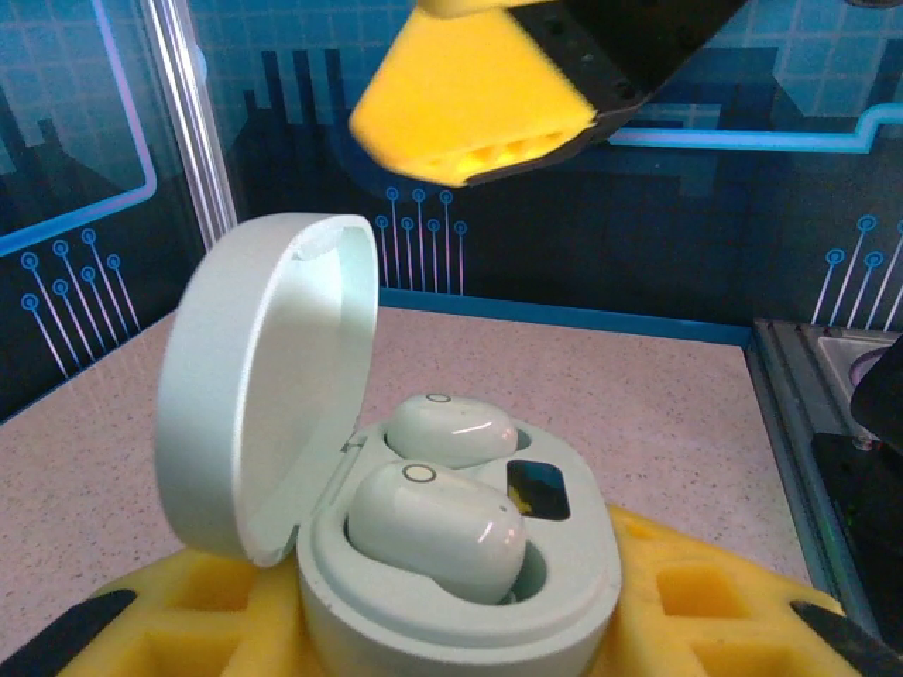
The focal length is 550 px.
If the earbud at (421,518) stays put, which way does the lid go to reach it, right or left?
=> right
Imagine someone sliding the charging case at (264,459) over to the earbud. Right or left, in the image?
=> right
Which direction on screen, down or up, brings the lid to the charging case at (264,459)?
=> down
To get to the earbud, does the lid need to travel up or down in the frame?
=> down
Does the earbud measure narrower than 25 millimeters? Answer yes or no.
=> yes
